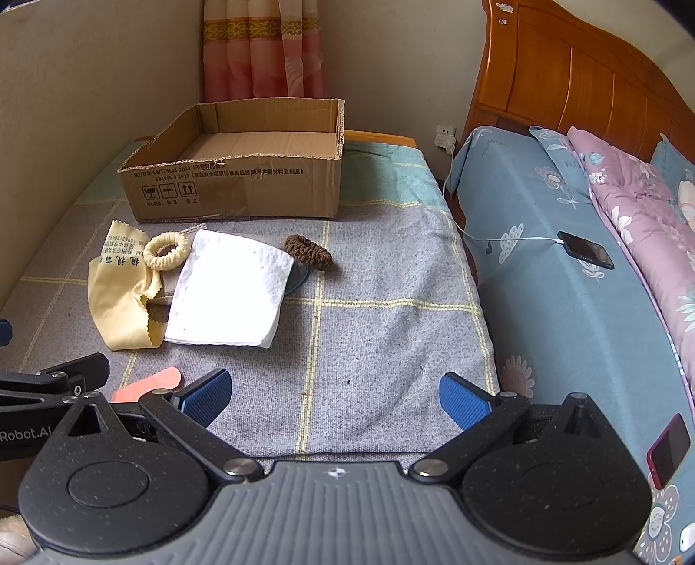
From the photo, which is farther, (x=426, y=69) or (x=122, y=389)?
(x=426, y=69)

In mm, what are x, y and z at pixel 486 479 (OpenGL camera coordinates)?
(28, -34, -49)

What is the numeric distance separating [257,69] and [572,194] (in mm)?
964

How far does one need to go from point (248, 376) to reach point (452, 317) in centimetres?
18.2

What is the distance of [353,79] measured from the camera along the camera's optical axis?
106.1cm

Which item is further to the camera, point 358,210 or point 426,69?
point 426,69

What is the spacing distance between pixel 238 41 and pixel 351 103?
598 millimetres

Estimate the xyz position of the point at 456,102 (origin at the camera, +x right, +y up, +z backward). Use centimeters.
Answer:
(49.4, 81.4, -109.7)

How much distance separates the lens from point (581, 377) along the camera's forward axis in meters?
0.435

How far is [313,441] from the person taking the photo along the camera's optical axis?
0.203 meters

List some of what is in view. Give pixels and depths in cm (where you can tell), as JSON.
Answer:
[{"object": "charging phone", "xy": [587, 254], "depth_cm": 54.6}, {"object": "folded white towel", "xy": [230, 291], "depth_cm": 25.1}, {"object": "brown scrunchie", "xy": [309, 252], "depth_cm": 28.0}, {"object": "pink plaster strip", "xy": [148, 384]}, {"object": "red phone", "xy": [666, 449]}, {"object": "empty cardboard box", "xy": [235, 187], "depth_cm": 31.0}]

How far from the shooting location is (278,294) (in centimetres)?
25.4

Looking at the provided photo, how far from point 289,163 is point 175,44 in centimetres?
65.1

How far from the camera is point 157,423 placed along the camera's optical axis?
0.227 feet

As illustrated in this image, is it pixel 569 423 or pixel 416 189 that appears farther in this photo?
pixel 416 189

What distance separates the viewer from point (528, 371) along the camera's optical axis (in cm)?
59.1

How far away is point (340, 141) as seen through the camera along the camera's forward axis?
0.324 metres

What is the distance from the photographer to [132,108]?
47.5cm
